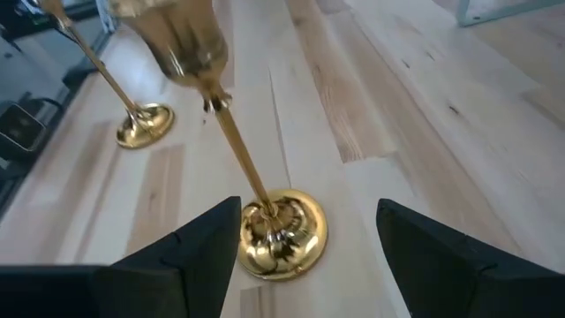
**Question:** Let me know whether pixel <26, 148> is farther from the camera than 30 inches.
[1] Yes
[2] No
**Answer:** [2]

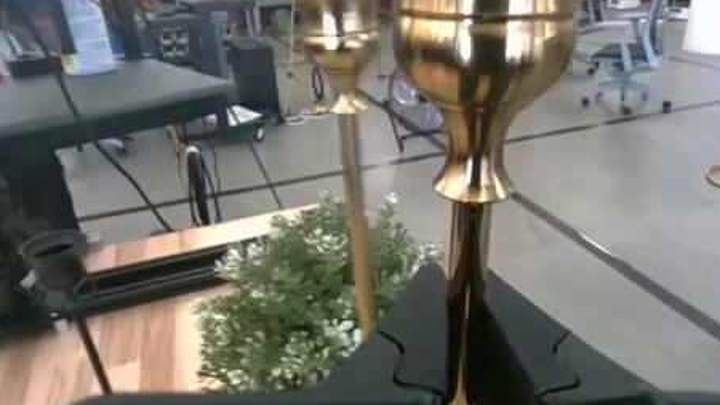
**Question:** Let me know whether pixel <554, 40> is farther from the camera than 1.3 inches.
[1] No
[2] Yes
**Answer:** [2]

